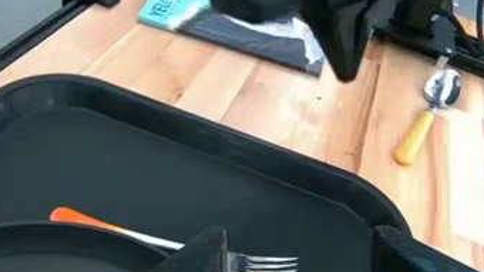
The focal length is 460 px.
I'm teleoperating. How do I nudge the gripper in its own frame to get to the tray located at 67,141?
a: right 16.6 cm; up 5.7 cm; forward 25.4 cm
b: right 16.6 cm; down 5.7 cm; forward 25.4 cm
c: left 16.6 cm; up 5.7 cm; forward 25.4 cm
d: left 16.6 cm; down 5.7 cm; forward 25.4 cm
d: left 16.6 cm; down 5.7 cm; forward 25.4 cm
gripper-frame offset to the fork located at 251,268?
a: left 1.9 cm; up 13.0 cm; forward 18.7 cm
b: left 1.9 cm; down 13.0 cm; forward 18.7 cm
b: left 1.9 cm; down 13.0 cm; forward 18.7 cm
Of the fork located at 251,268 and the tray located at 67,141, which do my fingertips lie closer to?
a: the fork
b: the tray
a: the fork
